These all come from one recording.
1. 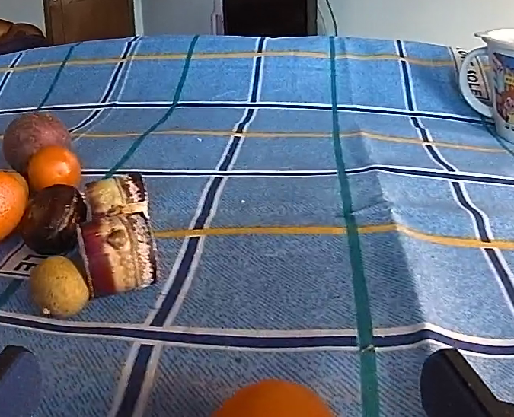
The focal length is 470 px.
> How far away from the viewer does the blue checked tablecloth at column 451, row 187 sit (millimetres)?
286 millimetres from the camera.
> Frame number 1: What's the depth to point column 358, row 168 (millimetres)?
About 310 millimetres.
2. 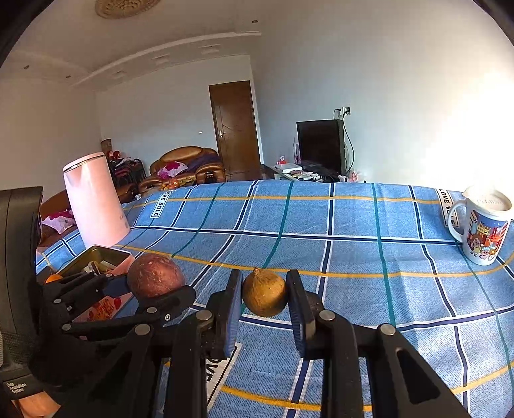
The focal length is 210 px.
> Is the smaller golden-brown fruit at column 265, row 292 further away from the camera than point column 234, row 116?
no
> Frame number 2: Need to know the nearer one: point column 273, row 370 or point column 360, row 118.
It looks like point column 273, row 370 is nearer.
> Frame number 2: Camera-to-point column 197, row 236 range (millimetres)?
362 millimetres.
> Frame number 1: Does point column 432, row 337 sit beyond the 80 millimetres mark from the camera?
yes
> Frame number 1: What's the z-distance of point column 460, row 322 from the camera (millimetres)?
Point column 460, row 322 sits about 173 millimetres away.
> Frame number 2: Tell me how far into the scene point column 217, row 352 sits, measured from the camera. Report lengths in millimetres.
It's roughly 62 millimetres from the lens.
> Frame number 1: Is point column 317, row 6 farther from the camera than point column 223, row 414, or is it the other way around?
Farther: point column 317, row 6
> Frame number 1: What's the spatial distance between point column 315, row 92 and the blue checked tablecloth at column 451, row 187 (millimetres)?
It comes to 208 millimetres.
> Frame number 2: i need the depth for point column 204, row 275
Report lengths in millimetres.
Its depth is about 260 millimetres.
